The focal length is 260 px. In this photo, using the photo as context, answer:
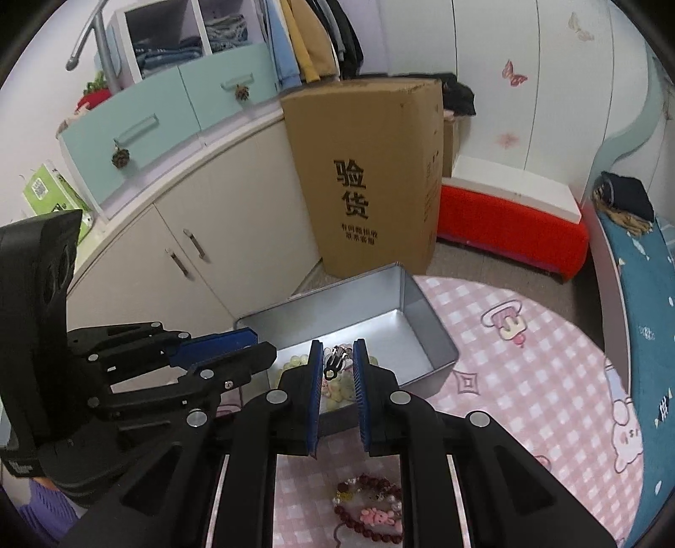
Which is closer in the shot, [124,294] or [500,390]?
[500,390]

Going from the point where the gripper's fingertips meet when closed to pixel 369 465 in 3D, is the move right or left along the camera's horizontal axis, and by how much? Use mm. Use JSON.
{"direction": "right", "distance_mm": 23}

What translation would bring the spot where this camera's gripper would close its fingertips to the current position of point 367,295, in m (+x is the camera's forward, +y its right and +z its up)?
(0.093, 0.024, 0.026)

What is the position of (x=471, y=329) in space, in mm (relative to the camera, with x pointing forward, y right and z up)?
(225, 128, -45)

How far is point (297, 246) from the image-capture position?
1.05 metres

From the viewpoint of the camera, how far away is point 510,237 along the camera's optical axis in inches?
38.15

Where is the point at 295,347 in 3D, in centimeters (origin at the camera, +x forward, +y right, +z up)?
(24.6, -4.2, -6.3)

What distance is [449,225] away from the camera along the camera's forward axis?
111.2cm

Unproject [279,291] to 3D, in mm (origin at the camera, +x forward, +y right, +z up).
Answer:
(1041, -238, -38)

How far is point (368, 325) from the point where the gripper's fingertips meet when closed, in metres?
0.12

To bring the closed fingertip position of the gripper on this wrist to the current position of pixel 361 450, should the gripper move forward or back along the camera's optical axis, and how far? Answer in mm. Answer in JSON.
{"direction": "forward", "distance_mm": 46}

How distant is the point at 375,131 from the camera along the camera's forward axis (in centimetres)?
61.0

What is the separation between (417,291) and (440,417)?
0.13 meters

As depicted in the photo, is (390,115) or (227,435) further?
(390,115)

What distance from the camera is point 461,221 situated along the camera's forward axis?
41.87 inches

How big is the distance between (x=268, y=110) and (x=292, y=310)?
89.2 centimetres

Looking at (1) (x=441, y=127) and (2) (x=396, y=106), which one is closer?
(2) (x=396, y=106)

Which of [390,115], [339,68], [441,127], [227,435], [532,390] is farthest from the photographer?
[339,68]

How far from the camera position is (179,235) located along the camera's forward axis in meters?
0.58

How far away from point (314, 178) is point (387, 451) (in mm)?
903

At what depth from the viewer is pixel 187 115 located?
1.766 ft

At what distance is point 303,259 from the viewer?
3.665 ft

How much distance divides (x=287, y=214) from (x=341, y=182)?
24.1cm

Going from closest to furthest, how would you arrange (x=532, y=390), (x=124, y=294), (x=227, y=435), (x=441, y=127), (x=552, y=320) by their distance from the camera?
(x=227, y=435) < (x=532, y=390) < (x=552, y=320) < (x=124, y=294) < (x=441, y=127)

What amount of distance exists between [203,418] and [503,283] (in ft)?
4.16

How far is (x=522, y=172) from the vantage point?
97.1 centimetres

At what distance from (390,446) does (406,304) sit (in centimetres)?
17.1
